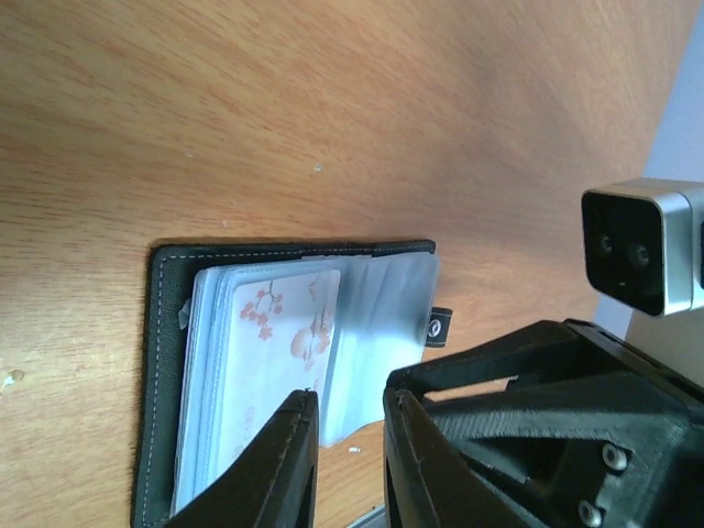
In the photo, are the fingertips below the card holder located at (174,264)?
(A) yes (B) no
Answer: A
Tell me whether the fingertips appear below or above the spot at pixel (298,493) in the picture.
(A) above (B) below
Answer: A
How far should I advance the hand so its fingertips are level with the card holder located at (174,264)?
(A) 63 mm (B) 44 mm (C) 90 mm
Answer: B
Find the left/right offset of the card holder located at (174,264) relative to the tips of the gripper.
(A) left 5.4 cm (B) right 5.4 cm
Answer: A
